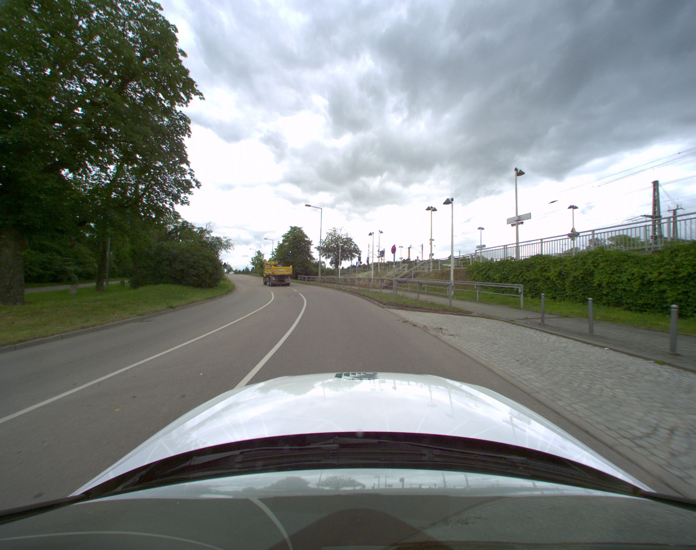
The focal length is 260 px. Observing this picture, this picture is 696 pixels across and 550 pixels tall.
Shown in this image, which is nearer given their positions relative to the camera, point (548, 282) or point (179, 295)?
point (548, 282)

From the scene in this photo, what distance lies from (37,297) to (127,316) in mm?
7753

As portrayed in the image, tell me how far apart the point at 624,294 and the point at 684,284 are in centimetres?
163

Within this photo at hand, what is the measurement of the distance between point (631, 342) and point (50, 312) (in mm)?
16967

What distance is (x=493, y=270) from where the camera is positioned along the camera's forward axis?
16.4m

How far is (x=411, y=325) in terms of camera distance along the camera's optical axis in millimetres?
7960

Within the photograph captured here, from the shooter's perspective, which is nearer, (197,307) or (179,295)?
(197,307)

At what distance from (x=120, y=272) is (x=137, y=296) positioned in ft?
117

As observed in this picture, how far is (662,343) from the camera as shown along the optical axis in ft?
19.0

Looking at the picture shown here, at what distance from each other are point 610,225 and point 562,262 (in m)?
2.25

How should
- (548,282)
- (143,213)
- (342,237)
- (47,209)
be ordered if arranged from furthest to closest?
1. (342,237)
2. (143,213)
3. (548,282)
4. (47,209)

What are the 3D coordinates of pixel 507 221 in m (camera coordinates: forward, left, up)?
(17.10, -10.15, 3.37)

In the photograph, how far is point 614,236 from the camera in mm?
11343

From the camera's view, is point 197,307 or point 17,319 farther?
point 197,307

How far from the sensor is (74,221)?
13153 millimetres

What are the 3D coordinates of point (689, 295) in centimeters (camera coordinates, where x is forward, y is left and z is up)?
(891, -1152, -73)

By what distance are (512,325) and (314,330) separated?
18.9 ft

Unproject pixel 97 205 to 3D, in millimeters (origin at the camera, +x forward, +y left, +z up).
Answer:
(13401, 13144, 3453)

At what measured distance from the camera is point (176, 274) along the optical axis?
1912cm

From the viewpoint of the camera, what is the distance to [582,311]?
10.0 m

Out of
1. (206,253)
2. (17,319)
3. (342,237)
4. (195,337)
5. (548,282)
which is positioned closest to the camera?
(195,337)

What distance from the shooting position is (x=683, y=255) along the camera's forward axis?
9.03 metres

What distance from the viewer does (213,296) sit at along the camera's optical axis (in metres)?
17.7
